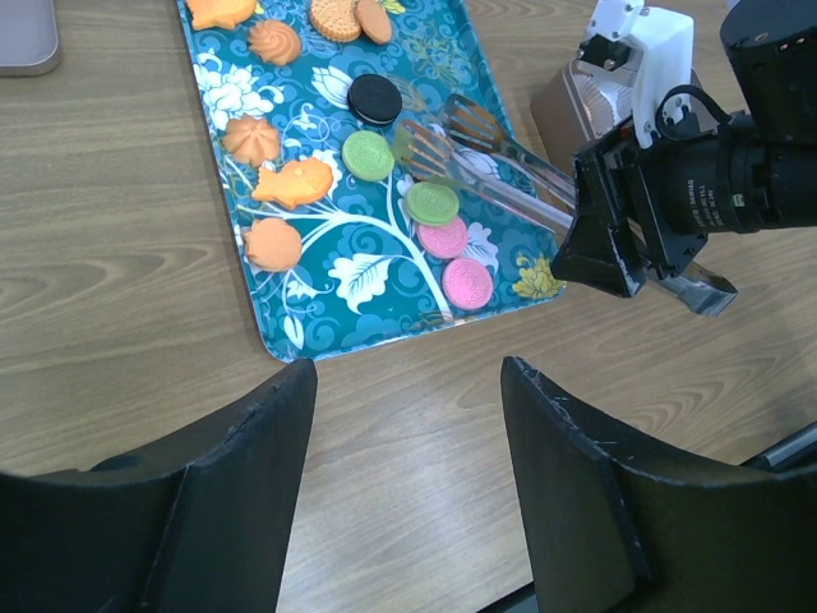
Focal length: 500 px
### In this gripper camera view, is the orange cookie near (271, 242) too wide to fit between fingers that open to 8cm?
No

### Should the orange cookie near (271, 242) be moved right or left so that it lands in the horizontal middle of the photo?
Right

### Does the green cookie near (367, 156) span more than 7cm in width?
No

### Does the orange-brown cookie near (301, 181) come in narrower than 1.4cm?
No

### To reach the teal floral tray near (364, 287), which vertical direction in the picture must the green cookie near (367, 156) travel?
Down

